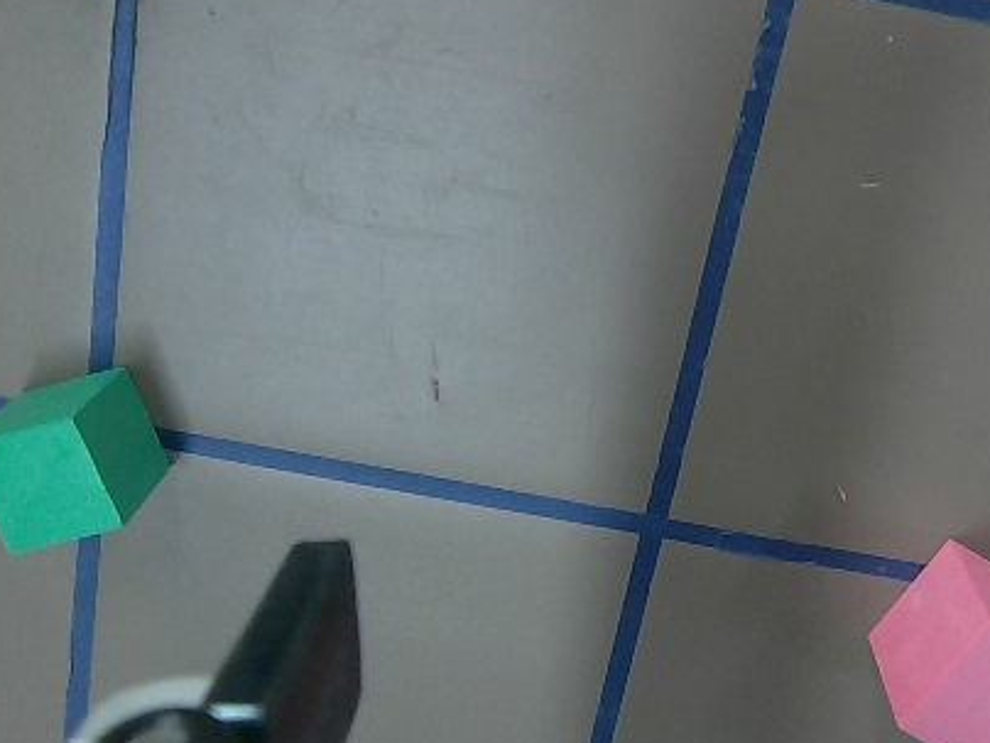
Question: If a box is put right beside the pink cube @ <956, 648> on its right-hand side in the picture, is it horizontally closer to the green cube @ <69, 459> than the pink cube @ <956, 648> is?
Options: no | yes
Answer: no

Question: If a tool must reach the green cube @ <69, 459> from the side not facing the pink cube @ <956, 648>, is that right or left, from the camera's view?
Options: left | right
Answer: left

